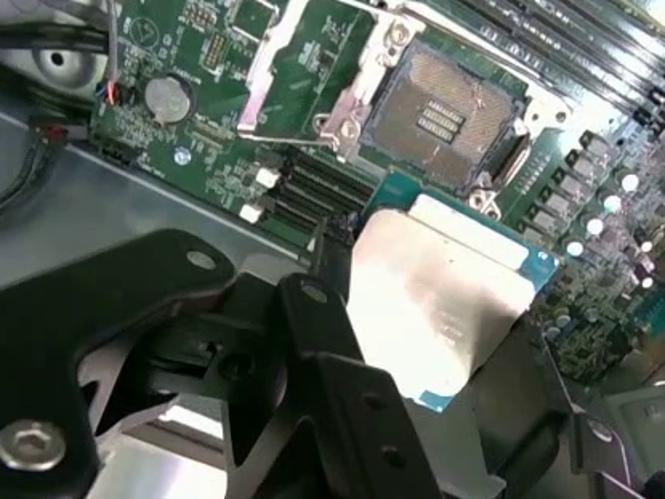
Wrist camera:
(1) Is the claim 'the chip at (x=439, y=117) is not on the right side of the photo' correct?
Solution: No
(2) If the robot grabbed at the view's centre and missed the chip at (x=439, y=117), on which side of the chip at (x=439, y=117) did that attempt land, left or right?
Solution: Left
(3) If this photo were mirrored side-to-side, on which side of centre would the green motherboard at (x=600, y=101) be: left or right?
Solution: Left
